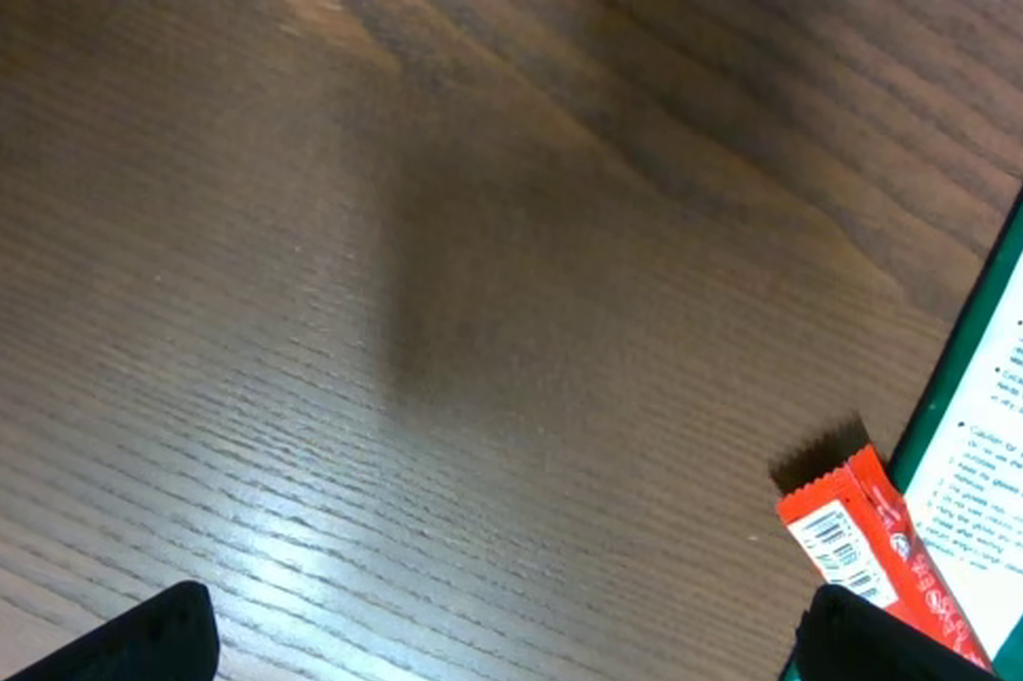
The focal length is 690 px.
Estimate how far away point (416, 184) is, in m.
0.190
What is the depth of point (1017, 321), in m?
0.195
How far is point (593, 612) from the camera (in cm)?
20.6
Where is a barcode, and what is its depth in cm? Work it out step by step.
Pixel: (832, 540)
Edges: (823, 576), (868, 544)
Size in pixels = √((868 − 823)² + (576 − 544)²) = 55 px
Real size ≈ 1.5 cm
Depth = focal length × real size / size in pixels = 690 × 1.5 / 55 = 18.8 cm
